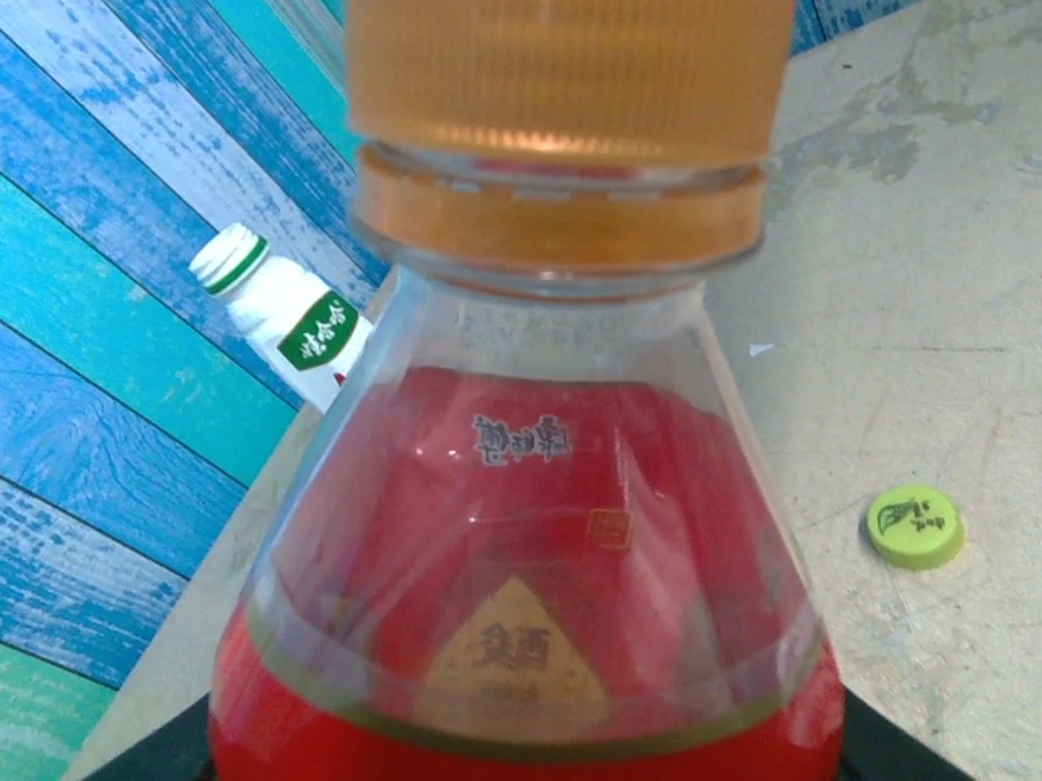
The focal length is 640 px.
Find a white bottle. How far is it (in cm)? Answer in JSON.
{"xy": [310, 334], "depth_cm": 33.4}
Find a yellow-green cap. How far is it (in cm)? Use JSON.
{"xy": [917, 529], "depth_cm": 22.6}
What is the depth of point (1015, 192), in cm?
31.2
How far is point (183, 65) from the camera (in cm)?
62.1
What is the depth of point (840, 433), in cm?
28.1
